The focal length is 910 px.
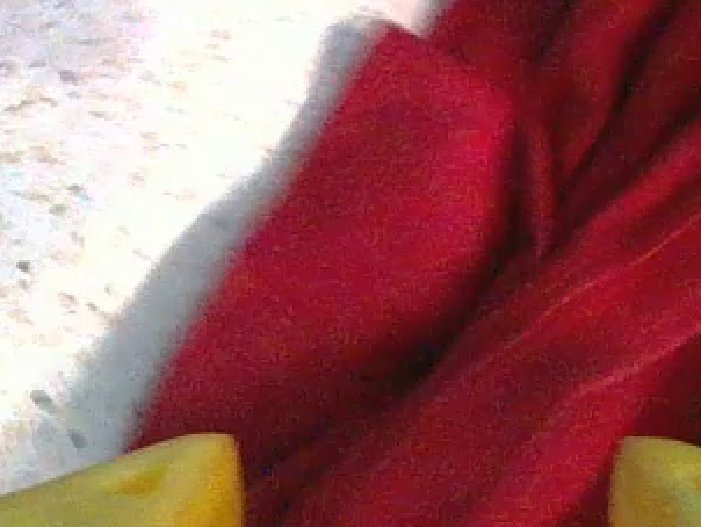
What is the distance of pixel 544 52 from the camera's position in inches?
8.62

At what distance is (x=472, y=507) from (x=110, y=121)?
0.392ft

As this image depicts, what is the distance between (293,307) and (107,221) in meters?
0.049

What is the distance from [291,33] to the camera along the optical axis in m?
0.222

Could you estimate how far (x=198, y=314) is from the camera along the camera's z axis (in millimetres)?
211

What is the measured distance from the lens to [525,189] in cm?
21.0

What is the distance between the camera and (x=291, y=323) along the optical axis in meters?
0.202

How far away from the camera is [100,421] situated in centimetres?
20.8

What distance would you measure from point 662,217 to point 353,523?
9.3 cm

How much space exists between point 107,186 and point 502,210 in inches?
3.63

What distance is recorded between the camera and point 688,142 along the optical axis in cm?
19.6

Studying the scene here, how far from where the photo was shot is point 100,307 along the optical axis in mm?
211

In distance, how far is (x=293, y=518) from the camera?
19.3 cm

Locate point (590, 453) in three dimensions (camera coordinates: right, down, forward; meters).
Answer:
(0.052, 0.041, 0.197)

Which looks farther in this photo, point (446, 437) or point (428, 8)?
point (428, 8)

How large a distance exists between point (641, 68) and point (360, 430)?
10.6cm

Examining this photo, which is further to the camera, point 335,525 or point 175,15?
point 175,15

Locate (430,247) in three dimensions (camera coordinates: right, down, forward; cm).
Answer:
(1.8, -0.4, 20.7)

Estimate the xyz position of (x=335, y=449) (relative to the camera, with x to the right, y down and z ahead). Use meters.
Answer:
(-0.003, 0.039, 0.199)
